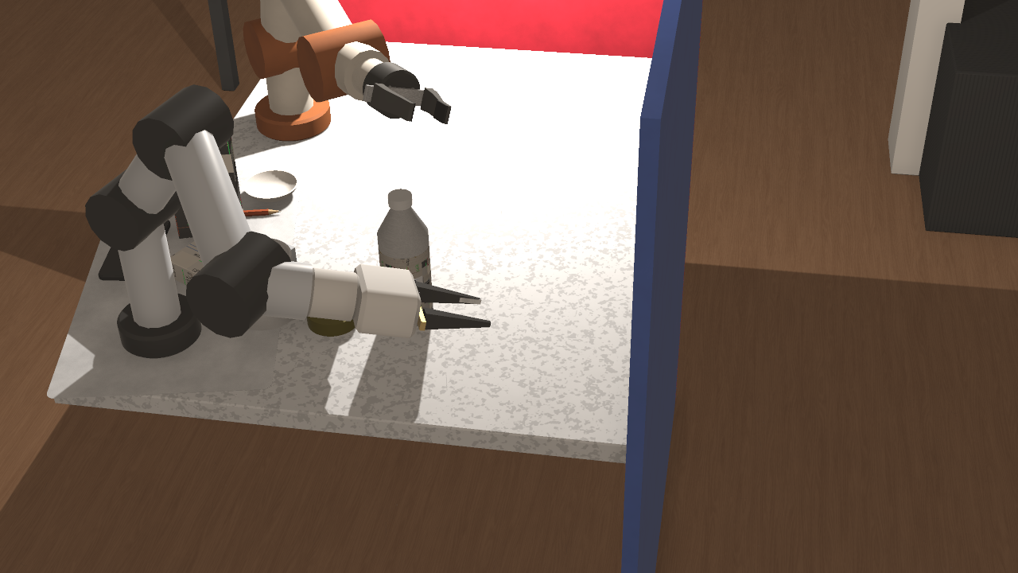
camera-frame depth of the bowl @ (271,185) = 6.8 ft
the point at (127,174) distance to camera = 5.3 ft
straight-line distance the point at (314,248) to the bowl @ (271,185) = 0.6 ft
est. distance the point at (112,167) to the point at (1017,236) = 7.6 ft
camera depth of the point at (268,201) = 6.6 ft
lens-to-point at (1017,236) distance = 10.8 ft
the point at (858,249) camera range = 10.7 ft
